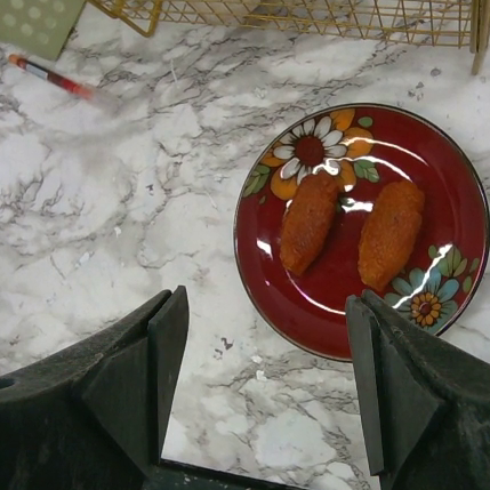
<question>Is the red plate at x=376, y=145 sitting left or right of the green basket at x=17, y=5 in the photo?</question>
<answer>right</answer>
<question>On screen, is the red plate at x=376, y=145 positioned down or up compared with the green basket at x=17, y=5?</question>
<answer>down</answer>
<question>Will moving the gripper forward by 9cm overshoot the red plate at x=376, y=145 at the fingertips? Write 1 for yes and 0 for no.</question>
<answer>0</answer>
